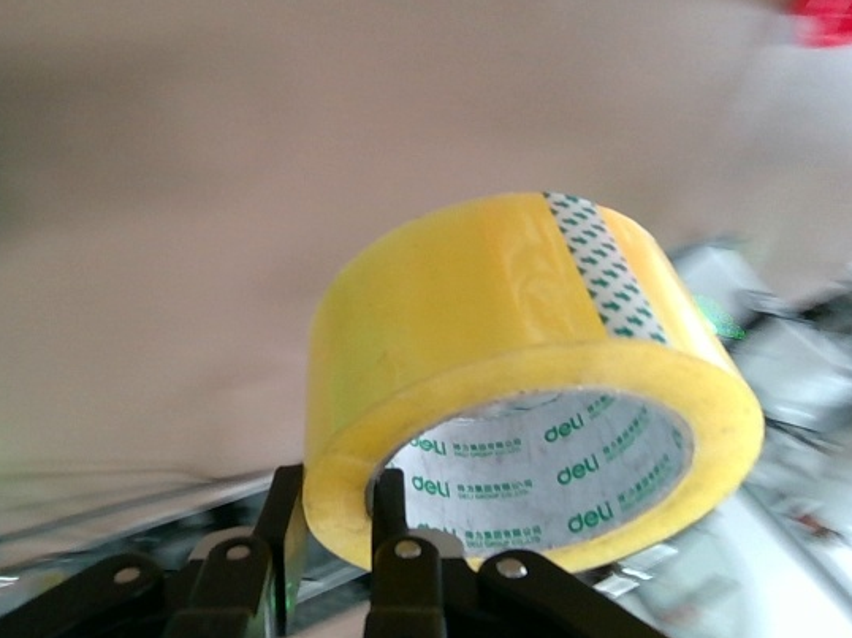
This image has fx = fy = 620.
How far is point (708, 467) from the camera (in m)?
0.144
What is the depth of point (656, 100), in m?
0.637
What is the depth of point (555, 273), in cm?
12.3
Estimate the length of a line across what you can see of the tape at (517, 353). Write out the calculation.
Actual span ~ 9.3 cm
Opposite edges: (308, 376), (747, 386)
Span in the image = sqrt((747 - 308)**2 + (386 - 376)**2) = 439 px
